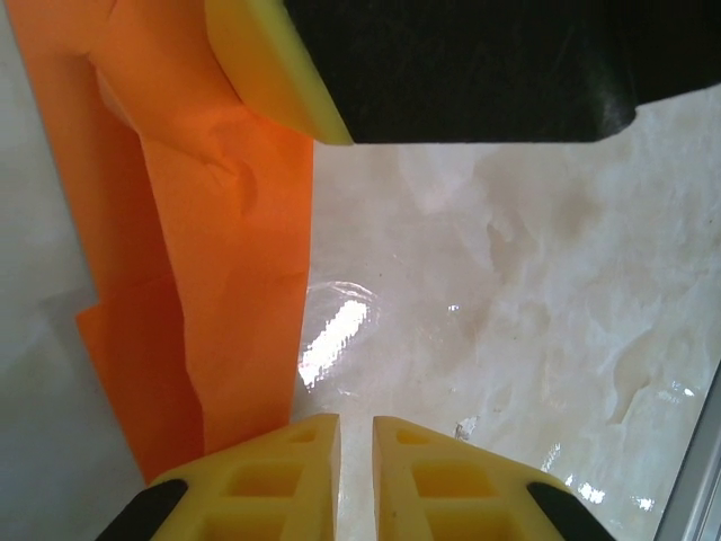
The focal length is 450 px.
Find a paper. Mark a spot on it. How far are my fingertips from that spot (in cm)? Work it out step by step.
Where the fingertips would meet: pixel (357, 436), depth ≈ 9.4 cm
Paper: pixel (224, 282), depth ≈ 8.7 cm
Ahead = object depth - fingertip depth = 8.7 - 9.4 = -0.7 cm
Right of the fingertips ≈ -2.6 cm
Down from the fingertips ≈ -3.3 cm
Total distance = √(ahead² + right² + down²) = √((-0.7)² + (-2.6)² + (-3.3)²) = 4.3 cm
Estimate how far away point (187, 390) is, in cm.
8.5
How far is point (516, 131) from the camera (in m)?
0.05
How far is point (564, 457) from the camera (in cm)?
16.1
